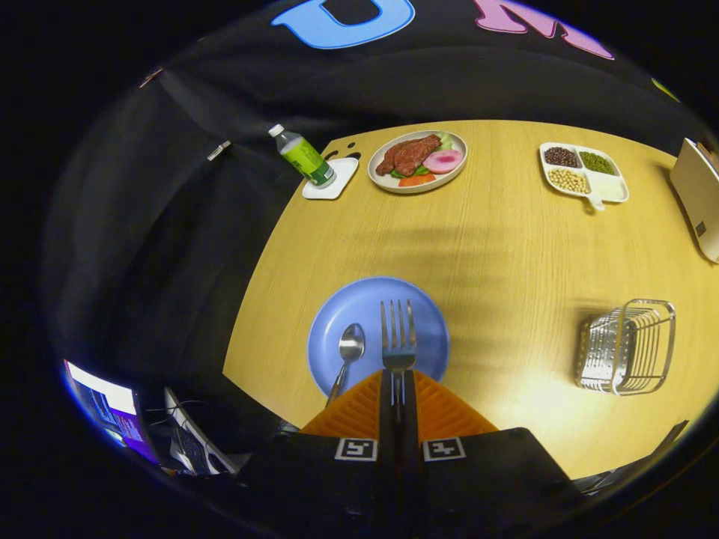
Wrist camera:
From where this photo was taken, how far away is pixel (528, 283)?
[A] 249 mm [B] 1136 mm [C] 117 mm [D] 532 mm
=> A
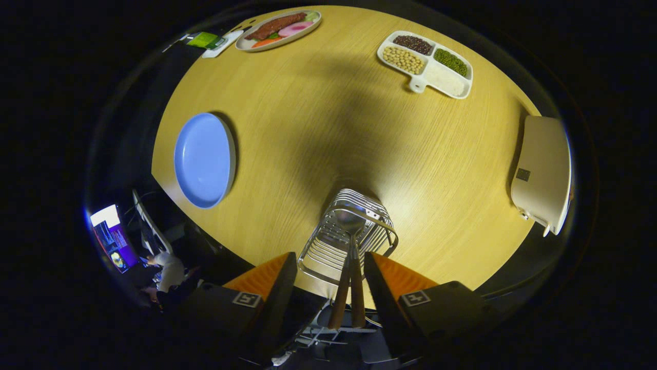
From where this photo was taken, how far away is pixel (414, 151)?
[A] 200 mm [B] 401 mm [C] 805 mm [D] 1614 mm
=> A
